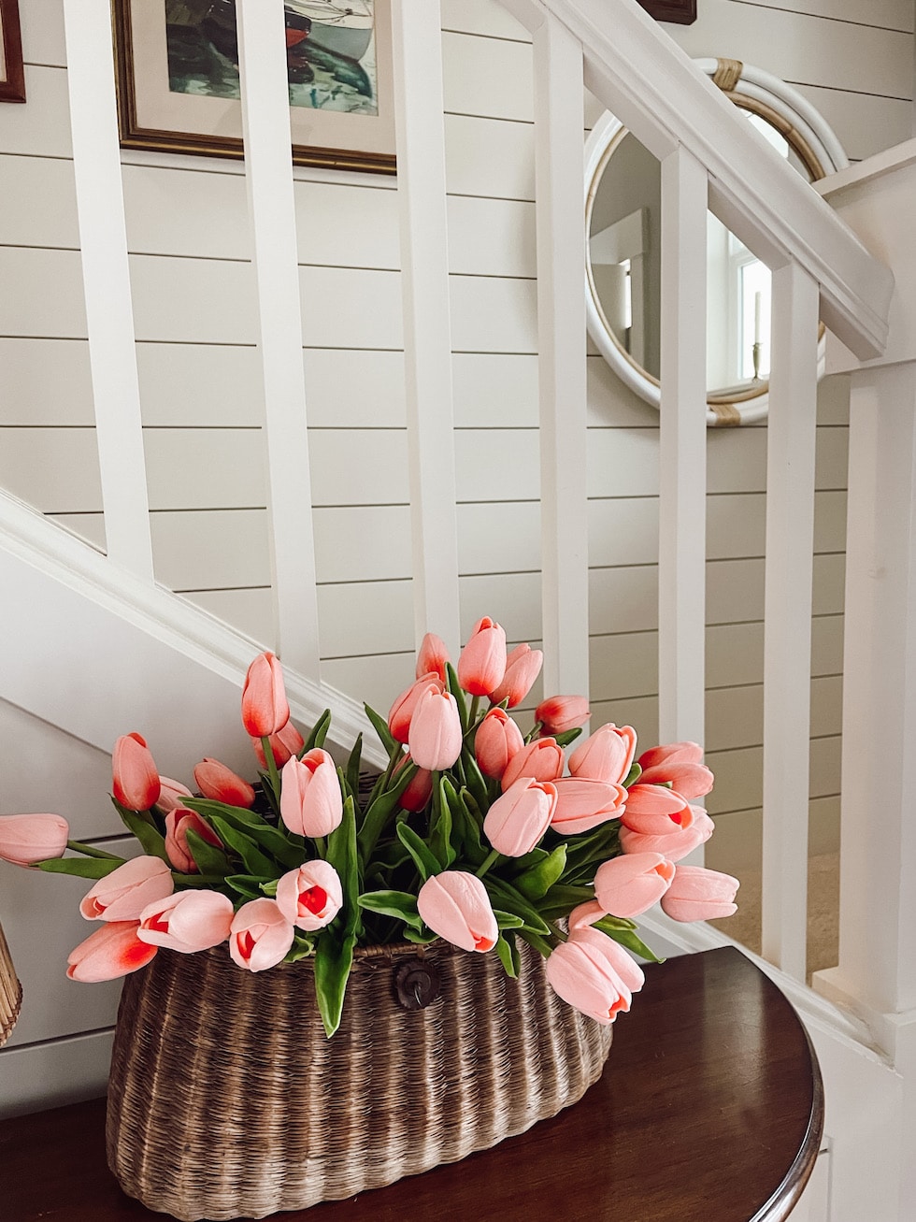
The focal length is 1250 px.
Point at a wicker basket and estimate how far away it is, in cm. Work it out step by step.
Location: (335, 1098)
Edge pixels: (107, 1109), (609, 1035)
Size in the image = sqrt((609 - 107)^2 + (1109 - 1035)^2) = 507 px
Actual size: about 33.8 cm
Depth = focal length * actual size / size in the image = 1250 * 33.8 / 507 = 83.3 cm
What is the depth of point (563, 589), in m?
1.093
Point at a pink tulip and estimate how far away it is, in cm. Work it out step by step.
Location: (593, 974)
Edge pixels: (560, 944), (629, 1006)
Size in the image = sqrt((629 - 560)^2 + (1006 - 944)^2) = 93 px
Actual size: about 6.0 cm
Depth = focal length * actual size / size in the image = 1250 * 6.0 / 93 = 80.6 cm
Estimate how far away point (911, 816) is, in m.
1.193
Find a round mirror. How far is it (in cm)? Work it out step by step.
Location: (728, 257)
Edge pixels: (655, 403), (732, 63)
Size in the image = sqrt((732 - 655)^2 + (403 - 63)^2) = 349 px
Actual size: about 58.4 cm
Depth = focal length * actual size / size in the image = 1250 * 58.4 / 349 = 209.2 cm
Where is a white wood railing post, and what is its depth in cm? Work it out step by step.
Location: (787, 611)
Edge pixels: (781, 968), (796, 264)
Size in the image = sqrt((796 - 781)^2 + (968 - 264)^2) = 704 px
Actual size: about 66.4 cm
Depth = focal length * actual size / size in the image = 1250 * 66.4 / 704 = 117.9 cm
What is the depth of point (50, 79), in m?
1.674
